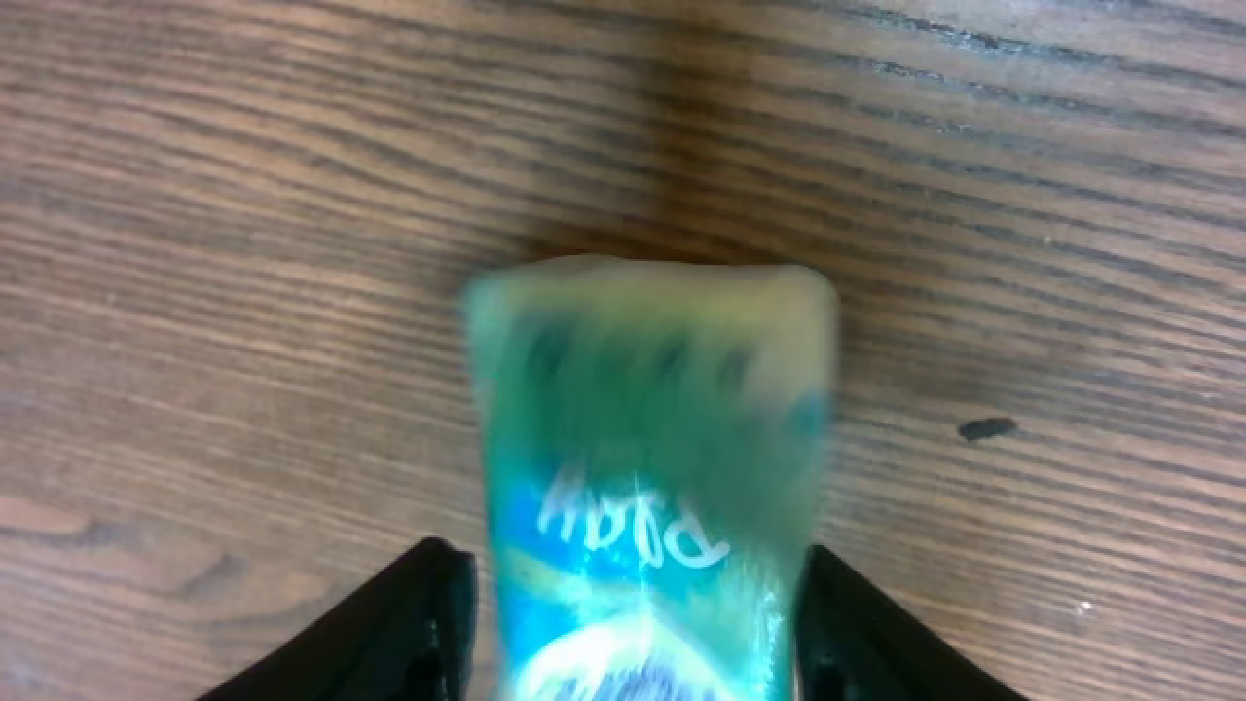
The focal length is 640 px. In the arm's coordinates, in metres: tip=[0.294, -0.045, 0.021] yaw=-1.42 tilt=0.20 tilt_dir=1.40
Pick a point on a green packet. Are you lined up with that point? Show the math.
Green packet: pixel (655, 363)
Going straight down, the gripper lands at: (619, 575)
Error right in the picture ≈ 0.004 m
Error up in the picture ≈ 0.036 m
Picture right, in the arm's axes = (cos(yaw), sin(yaw)) = (cos(-1.42), sin(-1.42)) = (0.150, -0.989)
Picture up, in the arm's axes = (-sin(yaw), cos(yaw)) = (0.989, 0.150)
Move = error right × picture right + error up × picture up = 0.004 × (0.150, -0.989) + 0.036 × (0.989, 0.150) = (0.036, 0.001) m
Target = tip + move = (0.294, -0.045) + (0.036, 0.001) = (0.330, -0.044) m
Distance to move = √(0.036² + 0.001²) = 0.036 m
Lined up (within 0.02 m)? 0.036 ≥ 0.02, so no
